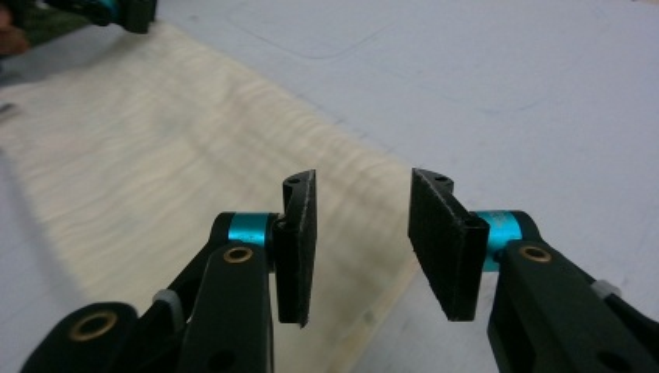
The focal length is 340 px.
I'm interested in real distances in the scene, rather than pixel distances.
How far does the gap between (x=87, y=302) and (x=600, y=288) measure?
181mm

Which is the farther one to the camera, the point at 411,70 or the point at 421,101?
the point at 411,70

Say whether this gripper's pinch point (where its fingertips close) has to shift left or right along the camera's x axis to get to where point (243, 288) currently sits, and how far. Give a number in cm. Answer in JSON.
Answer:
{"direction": "left", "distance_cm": 2.4}

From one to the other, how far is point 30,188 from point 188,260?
0.397 feet

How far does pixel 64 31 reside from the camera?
327 mm

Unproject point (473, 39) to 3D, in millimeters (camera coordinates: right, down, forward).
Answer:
(110, -112, 256)

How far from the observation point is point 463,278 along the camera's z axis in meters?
0.07

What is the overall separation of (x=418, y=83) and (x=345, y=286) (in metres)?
0.15

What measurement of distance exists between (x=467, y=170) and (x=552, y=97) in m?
0.09

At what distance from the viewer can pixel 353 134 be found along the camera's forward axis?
201 mm

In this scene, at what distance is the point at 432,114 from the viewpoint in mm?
206

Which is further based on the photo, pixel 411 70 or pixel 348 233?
pixel 411 70

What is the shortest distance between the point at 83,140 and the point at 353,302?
205mm

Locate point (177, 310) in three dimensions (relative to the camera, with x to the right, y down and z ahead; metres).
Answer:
(-0.029, 0.023, 0.063)

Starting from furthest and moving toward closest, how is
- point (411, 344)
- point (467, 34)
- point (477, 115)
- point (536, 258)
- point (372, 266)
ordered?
point (467, 34)
point (477, 115)
point (372, 266)
point (411, 344)
point (536, 258)

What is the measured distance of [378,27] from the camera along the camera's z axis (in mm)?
281

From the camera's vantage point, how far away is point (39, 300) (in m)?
0.15

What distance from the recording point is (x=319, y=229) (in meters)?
0.16

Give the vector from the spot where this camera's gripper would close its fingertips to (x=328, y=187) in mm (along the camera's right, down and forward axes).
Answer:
(-9, -6, 64)

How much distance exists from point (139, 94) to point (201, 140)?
0.276ft

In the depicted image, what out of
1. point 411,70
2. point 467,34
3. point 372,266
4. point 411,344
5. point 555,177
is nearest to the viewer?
point 411,344

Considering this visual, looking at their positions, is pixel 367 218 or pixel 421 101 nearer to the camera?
pixel 367 218

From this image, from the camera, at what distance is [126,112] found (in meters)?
0.24

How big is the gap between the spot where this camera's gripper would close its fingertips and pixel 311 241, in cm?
2.7

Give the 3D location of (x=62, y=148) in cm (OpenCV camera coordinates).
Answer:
(-17.2, -2.4, 21.7)

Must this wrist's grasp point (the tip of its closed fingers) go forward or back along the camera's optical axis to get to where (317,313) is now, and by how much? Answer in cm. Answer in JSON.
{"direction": "forward", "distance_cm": 2.4}

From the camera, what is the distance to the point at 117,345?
0.159ft
